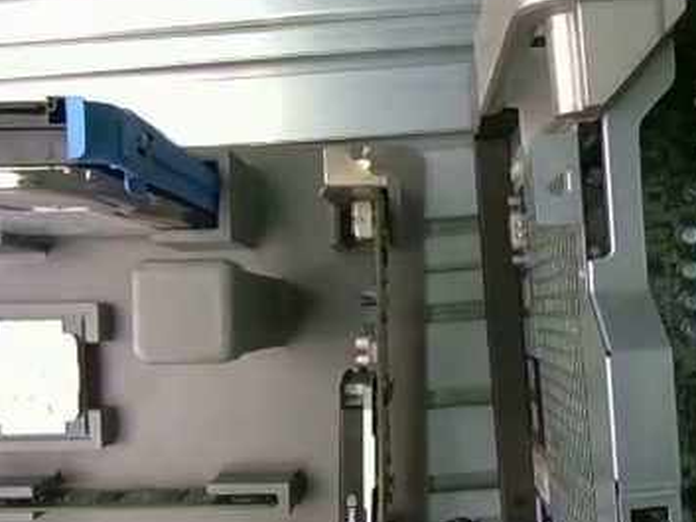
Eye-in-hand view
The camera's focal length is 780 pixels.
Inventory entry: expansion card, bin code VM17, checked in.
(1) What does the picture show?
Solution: Computer parts sit in a grey fixture with slots and a raised block, next to a metal computer chassis on the right.
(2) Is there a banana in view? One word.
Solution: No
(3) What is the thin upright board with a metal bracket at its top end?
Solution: It looks like a computer expansion card.
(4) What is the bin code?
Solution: The bin code is VM17.
(5) Give me the depth of the point located at (359, 454). I need it in centimetres. Answer in JSON.
Solution: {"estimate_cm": 27.7}
